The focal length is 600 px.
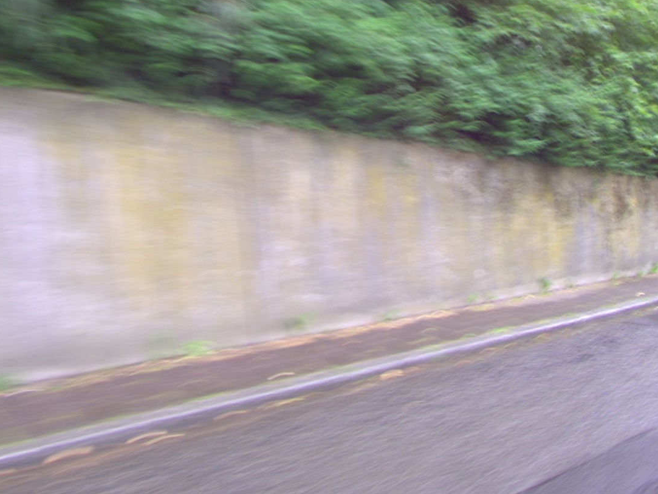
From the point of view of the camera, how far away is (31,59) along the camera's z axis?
4.62 m

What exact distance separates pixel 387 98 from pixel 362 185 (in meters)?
1.75

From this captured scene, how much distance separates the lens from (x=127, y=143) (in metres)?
5.13

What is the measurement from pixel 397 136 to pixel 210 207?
276cm

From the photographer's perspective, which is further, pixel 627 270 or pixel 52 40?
pixel 627 270

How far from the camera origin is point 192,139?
5.55m

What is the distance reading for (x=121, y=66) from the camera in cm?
500

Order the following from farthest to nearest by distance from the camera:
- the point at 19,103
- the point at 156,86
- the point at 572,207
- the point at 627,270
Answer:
the point at 627,270 → the point at 572,207 → the point at 156,86 → the point at 19,103

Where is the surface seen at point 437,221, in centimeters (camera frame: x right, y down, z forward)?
(141, -33, 798)

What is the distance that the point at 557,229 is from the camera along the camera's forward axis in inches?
393

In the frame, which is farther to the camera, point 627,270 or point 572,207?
point 627,270

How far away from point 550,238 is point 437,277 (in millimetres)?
2820

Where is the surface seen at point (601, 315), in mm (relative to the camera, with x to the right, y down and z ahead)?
(3602, 862, 8329)

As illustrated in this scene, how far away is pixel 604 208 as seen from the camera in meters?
11.0

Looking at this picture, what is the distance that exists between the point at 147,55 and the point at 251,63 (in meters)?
0.95

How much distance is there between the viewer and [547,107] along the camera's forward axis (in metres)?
8.16

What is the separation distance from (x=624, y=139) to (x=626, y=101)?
1.12m

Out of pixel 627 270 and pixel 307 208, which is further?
pixel 627 270

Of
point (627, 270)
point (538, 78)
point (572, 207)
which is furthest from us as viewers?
point (627, 270)

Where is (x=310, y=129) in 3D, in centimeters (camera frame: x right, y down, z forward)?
(-20, -123, 652)

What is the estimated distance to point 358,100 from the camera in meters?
6.78

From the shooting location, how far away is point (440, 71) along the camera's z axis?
7.18 m

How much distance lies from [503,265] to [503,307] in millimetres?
884
